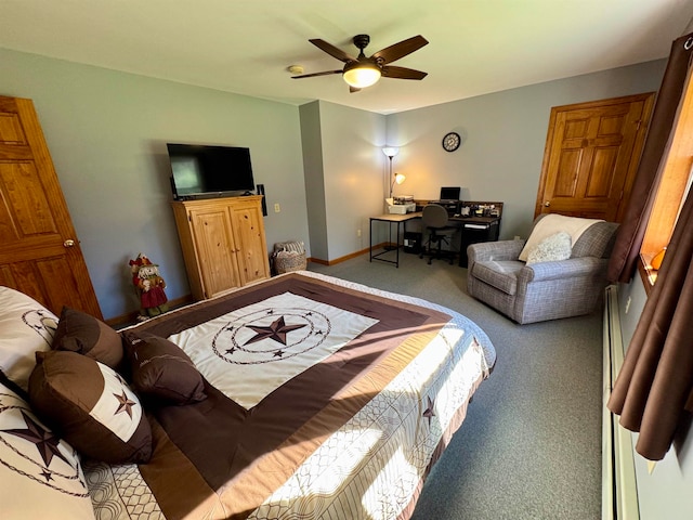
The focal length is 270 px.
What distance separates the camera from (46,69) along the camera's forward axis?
2.20 m

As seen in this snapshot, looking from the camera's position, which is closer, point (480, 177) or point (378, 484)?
point (378, 484)

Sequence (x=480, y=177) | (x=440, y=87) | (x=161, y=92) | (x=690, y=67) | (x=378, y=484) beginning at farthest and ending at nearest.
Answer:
(x=480, y=177) → (x=440, y=87) → (x=161, y=92) → (x=690, y=67) → (x=378, y=484)

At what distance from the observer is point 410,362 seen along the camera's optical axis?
3.94 feet

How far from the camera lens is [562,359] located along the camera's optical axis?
2.06 metres

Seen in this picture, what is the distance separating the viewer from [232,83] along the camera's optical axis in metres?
3.01

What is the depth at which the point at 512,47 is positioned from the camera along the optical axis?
2.36m

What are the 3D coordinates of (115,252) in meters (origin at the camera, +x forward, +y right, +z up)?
(2.73, -2.31, 0.07)

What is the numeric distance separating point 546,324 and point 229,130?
158 inches

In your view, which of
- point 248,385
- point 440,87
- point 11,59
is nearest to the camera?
point 248,385

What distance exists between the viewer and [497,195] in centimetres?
401

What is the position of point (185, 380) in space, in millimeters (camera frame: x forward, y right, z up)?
(998, -586, -440)

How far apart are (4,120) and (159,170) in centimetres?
106

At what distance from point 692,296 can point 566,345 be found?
1908 mm

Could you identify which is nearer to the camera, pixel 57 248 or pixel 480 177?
pixel 57 248

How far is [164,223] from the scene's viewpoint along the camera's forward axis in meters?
3.01

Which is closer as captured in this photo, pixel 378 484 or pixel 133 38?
pixel 378 484

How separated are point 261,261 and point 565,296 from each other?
327cm

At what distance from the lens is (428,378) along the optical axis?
1.16 meters

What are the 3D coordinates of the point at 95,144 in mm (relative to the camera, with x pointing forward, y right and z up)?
(2506, -2293, 1055)

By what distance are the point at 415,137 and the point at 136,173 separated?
3.95 m

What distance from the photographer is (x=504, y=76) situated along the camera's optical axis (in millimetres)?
3092

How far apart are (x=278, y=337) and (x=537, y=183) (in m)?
3.90
